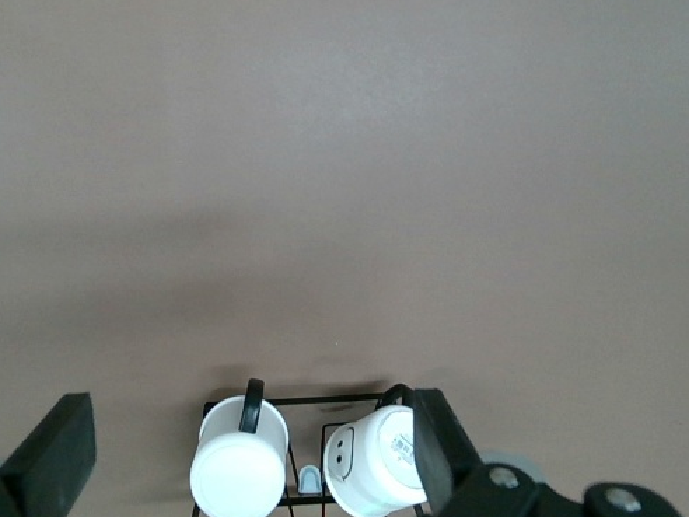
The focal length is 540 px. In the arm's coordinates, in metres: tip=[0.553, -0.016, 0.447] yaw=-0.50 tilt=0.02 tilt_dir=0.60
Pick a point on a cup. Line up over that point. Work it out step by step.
Cup: pixel (238, 477)
Where the gripper would land: (273, 216)
Offset right in the image ≈ -0.034 m
Offset up in the image ≈ -0.219 m
Image right, in the arm's axes = (cos(yaw), sin(yaw)) = (cos(-0.50), sin(-0.50)) = (0.878, -0.479)
Image up, in the arm's axes = (-sin(yaw), cos(yaw)) = (0.479, 0.878)
Move = offset right · image right + offset up · image up = -0.034 · (0.878, -0.479) + (-0.219) · (0.479, 0.878) = (-0.135, -0.176) m
Target = tip + move = (0.553, -0.016) + (-0.135, -0.176) = (0.418, -0.192) m
Length of the move = √((-0.135)² + (-0.176)²) = 0.222 m
Lined up already (within 0.02 m)? 0.222 ≥ 0.02, so no
